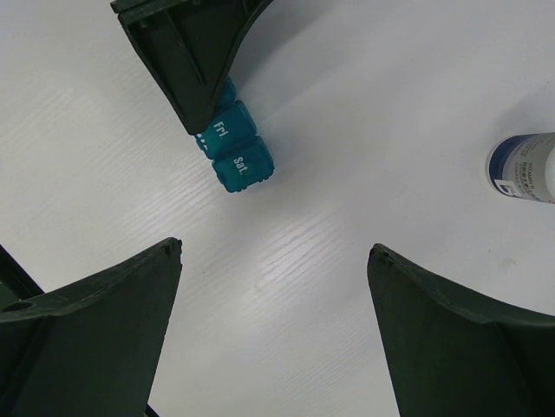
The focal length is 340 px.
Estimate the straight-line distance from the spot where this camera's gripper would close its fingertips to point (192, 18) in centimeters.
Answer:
12.8

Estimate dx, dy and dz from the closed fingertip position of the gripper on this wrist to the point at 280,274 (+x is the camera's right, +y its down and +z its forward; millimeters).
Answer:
(4, 37, 135)

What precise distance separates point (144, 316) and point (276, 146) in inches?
7.20

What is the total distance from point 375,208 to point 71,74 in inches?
10.11

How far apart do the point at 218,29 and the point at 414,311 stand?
0.17 metres

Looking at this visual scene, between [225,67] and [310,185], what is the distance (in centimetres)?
11.6

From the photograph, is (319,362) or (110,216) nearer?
(110,216)

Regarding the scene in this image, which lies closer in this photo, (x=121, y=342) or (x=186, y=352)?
(x=121, y=342)

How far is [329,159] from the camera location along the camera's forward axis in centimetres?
27.1

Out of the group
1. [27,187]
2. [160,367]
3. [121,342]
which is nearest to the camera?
[121,342]

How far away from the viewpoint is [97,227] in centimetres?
27.1

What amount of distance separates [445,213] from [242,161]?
0.576 ft

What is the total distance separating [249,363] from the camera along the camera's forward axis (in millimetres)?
296

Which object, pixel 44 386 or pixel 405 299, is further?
pixel 405 299

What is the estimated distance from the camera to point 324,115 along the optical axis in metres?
0.27

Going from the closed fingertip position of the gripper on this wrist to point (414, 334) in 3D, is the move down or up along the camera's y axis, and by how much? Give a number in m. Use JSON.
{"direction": "down", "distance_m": 0.018}

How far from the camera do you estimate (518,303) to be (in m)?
0.30

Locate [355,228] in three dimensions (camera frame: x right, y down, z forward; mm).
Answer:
(64, 17, 281)

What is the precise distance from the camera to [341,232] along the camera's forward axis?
28.1cm

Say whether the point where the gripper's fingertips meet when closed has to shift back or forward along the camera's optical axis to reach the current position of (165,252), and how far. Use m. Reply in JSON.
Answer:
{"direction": "back", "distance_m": 0.019}

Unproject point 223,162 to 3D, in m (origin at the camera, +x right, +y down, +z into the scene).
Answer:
(-0.039, -0.031, 0.236)

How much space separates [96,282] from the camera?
0.10m

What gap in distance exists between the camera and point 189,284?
28.2cm

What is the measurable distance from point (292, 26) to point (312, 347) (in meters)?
0.26

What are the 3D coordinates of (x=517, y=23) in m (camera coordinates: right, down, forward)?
(0.187, -0.144, 0.263)

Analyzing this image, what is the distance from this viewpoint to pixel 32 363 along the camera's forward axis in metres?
0.06

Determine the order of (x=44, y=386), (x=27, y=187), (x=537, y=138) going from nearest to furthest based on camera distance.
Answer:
(x=44, y=386)
(x=537, y=138)
(x=27, y=187)
